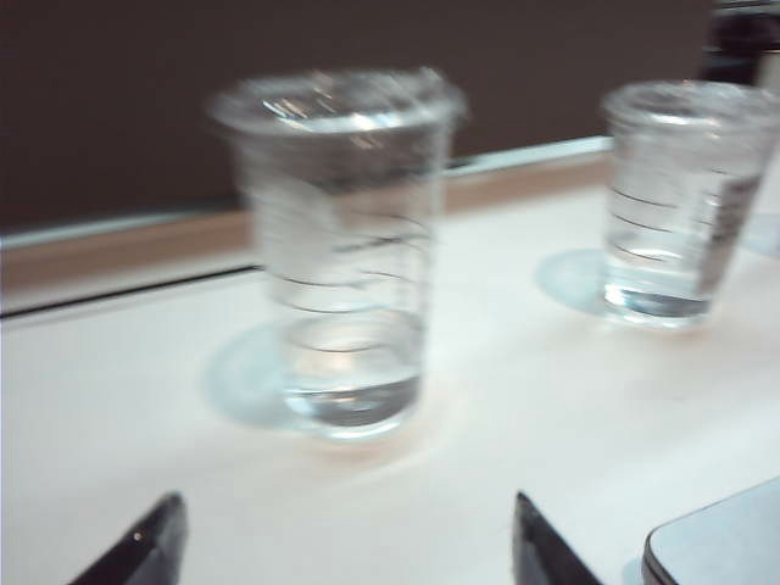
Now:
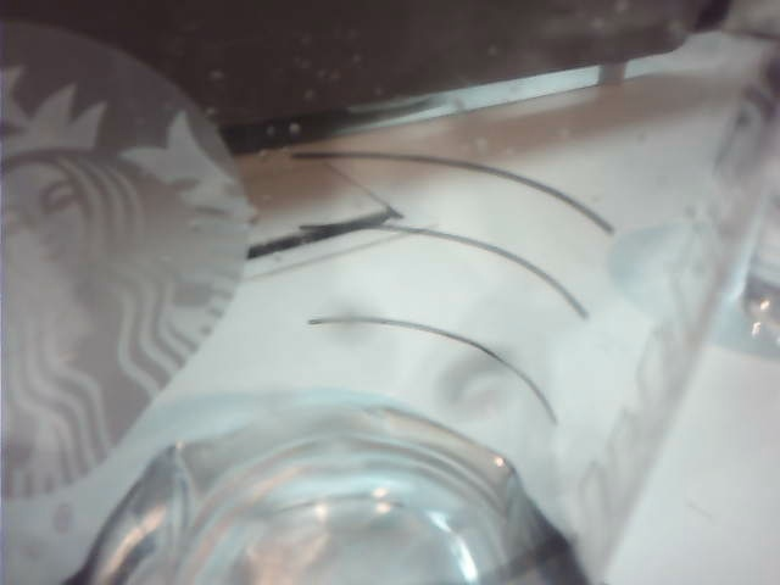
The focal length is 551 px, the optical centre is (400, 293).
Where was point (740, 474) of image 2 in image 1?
[555, 362]
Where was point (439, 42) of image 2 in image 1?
[470, 123]
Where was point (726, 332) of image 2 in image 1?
[590, 306]
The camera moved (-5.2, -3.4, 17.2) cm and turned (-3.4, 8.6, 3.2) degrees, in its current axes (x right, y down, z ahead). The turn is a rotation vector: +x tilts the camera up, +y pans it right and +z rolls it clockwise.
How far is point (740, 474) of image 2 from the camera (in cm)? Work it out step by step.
Same point in image 1: (555, 362)
Lens distortion: small
With the camera's turn undone = (555, 362) rotated by (3.4, -8.6, -3.2) degrees = (471, 321)
Parallax in x = 471 − 740 = -269 px
Pixels from centre = 471 − 400 = 71 px
Depth = (focal length × move right − pixels from centre × move ahead) / parallax = (551 × (-5.2) − 71 × 17.2) / (-269) = (-2865.2 − 1221.2) / (-269) = -4086.4 / (-269) = 15.2 cm
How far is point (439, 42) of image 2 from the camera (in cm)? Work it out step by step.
Same point in image 1: (470, 123)
Lens distortion: small
With the camera's turn undone = (470, 123) rotated by (3.4, -8.6, -3.2) degrees = (377, 86)
Parallax in x = 377 − 439 = -62 px
Pixels from centre = 377 − 400 = -23 px
Depth = (focal length × move right − pixels from centre × move ahead) / parallax = (551 × (-5.2) − (-23) × 17.2) / (-62) = (-2865.2 − (-395.6)) / (-62) = -2469.6 / (-62) = 39.8 cm
